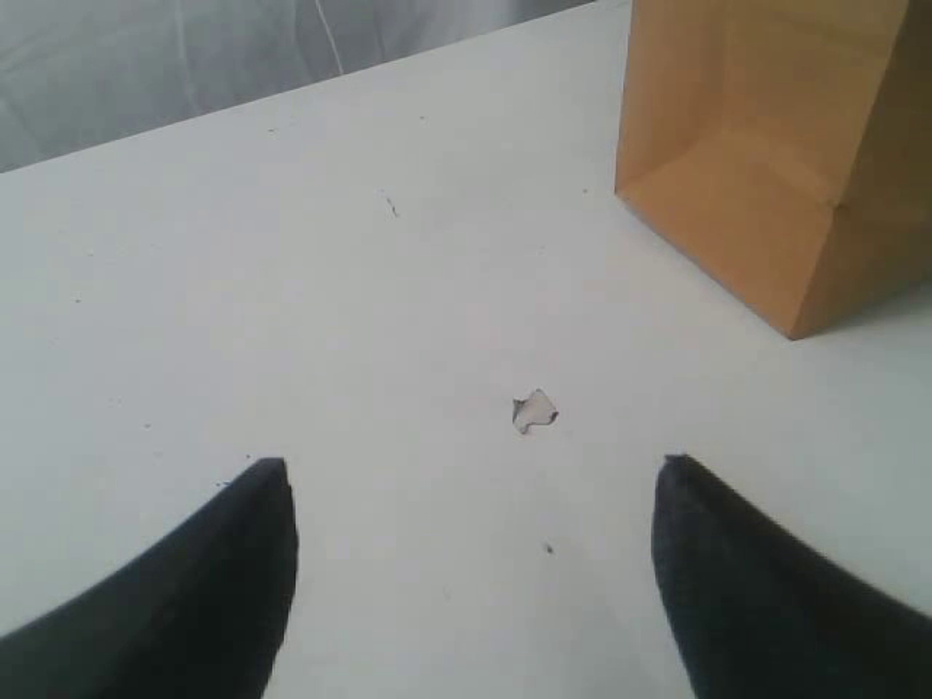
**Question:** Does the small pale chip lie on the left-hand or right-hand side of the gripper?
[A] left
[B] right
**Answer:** [B]

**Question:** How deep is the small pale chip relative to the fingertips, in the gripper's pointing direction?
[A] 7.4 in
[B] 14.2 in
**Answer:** [A]

